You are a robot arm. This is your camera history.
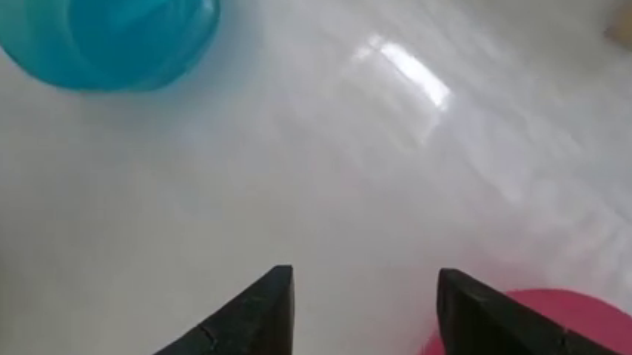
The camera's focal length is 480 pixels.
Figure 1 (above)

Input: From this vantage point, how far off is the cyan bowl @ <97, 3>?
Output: Looks like 0.272 m.
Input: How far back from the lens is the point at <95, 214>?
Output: Somewhere near 0.280 m.
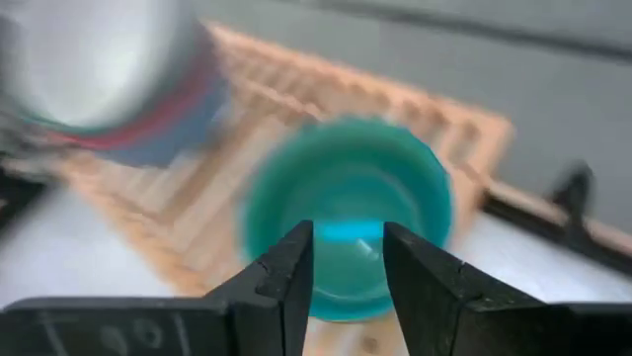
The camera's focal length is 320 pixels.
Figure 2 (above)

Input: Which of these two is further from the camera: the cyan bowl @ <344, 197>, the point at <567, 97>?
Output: The point at <567, 97>.
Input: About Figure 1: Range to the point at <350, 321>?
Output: 0.259 m or so.
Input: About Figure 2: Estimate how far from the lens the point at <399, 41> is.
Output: Estimated at 1.507 m.
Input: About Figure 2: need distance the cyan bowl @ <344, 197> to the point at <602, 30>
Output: The distance is about 1.617 m.
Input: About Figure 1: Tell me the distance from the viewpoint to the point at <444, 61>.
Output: Roughly 0.260 m.
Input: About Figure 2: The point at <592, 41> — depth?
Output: 1.232 m or so.
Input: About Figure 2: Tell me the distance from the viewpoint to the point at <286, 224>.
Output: Roughly 0.206 m from the viewpoint.
